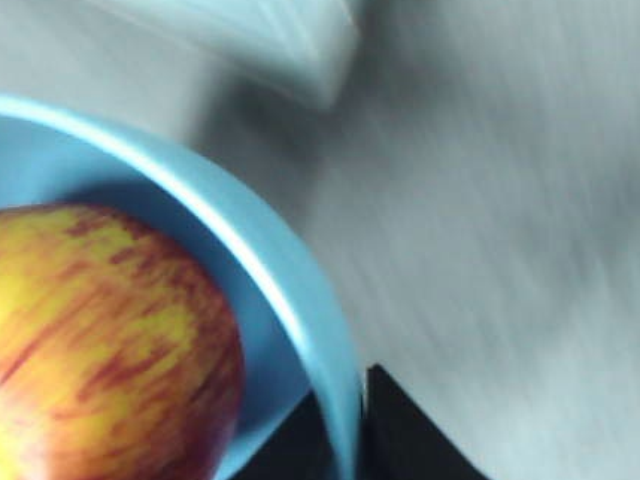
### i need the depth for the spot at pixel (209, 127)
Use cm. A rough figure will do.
21 centimeters

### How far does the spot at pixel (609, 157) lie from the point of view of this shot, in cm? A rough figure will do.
17 centimeters

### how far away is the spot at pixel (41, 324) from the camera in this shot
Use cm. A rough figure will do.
10 centimeters

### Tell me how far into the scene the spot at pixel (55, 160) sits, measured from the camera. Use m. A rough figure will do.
0.14 meters

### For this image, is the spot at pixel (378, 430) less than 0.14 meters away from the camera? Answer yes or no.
yes

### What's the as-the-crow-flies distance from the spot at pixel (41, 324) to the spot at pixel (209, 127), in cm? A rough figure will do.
11 centimeters

